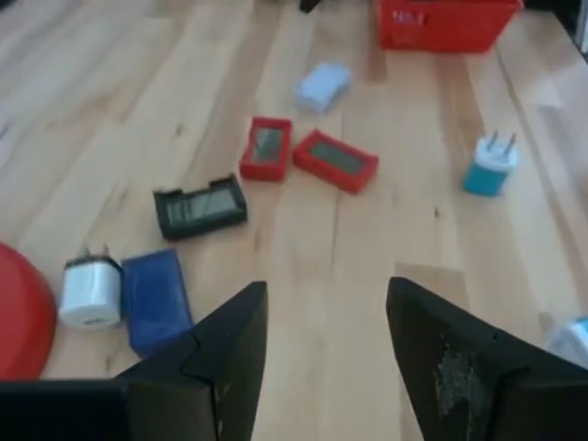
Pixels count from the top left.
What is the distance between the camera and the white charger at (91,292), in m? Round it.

0.22 meters

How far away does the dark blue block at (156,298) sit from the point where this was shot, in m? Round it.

0.23 meters

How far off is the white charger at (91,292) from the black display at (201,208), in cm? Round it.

9 centimeters

